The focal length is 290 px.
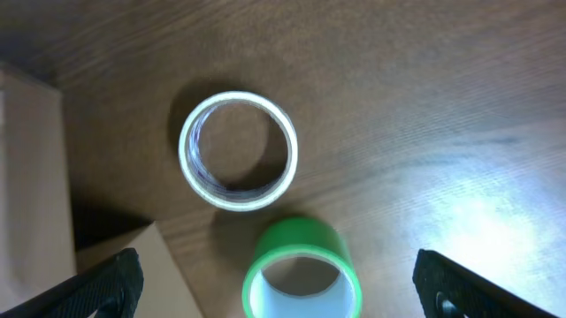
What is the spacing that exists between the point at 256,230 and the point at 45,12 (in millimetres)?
245

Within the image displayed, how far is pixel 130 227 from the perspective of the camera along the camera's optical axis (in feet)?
0.857

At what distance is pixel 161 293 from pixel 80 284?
192 millimetres

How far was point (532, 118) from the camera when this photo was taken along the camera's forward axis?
22.1cm

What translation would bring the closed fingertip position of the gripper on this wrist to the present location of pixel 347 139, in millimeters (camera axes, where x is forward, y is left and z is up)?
(138, -54, 50)

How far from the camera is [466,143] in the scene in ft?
0.749

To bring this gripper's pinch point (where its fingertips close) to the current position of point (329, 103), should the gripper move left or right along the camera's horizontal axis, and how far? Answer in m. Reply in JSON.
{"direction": "right", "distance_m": 0.039}

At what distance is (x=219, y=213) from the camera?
253mm

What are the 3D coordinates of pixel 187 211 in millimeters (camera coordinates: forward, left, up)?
(255, 83, -48)

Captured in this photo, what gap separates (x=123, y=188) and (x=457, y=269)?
0.845 ft

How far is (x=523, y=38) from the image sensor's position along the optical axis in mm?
209

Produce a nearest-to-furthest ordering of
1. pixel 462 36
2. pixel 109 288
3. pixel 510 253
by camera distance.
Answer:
pixel 109 288 < pixel 462 36 < pixel 510 253

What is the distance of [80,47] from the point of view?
0.228 m

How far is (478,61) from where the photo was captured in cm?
21.4

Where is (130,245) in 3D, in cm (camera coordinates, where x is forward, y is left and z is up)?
(21.9, 11.5, -6.7)

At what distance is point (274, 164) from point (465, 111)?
157 millimetres

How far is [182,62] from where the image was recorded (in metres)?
0.226

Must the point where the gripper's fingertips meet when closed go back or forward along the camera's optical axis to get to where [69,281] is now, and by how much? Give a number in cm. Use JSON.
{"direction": "back", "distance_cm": 2.6}

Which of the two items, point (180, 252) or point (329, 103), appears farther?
point (180, 252)

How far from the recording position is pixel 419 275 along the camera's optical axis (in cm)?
9.2

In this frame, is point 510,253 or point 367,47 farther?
point 510,253

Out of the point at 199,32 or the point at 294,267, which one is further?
the point at 294,267

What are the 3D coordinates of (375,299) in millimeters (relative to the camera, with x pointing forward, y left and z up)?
(265, -88, -132)

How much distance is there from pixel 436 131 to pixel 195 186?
195 mm

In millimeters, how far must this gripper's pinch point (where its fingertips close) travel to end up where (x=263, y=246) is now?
138

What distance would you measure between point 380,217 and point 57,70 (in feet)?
0.973

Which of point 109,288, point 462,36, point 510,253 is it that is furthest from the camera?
point 510,253
